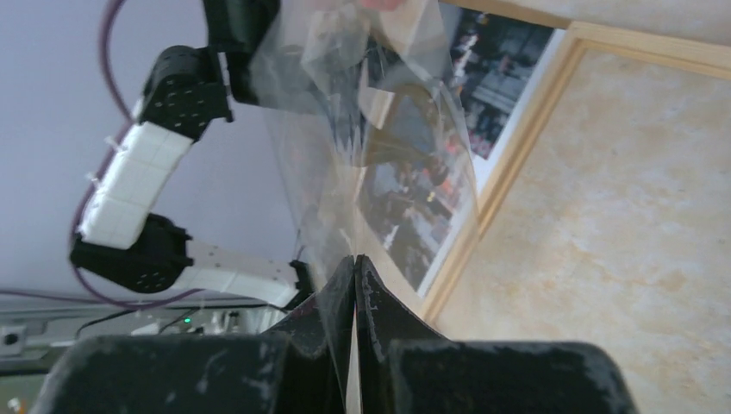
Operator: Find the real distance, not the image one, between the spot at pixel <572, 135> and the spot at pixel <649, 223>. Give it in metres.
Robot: About 0.117 metres, straight-line.
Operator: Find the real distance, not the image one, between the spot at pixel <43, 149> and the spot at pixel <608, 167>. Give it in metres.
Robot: About 0.885 metres, straight-line.
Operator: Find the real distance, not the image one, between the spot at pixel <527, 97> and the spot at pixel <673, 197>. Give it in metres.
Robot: About 0.189 metres, straight-line.
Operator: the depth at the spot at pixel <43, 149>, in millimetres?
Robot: Depth: 672 millimetres.
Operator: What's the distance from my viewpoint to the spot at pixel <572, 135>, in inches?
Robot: It's roughly 15.5 inches from the lens.
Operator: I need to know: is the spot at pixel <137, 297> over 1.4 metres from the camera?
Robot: No
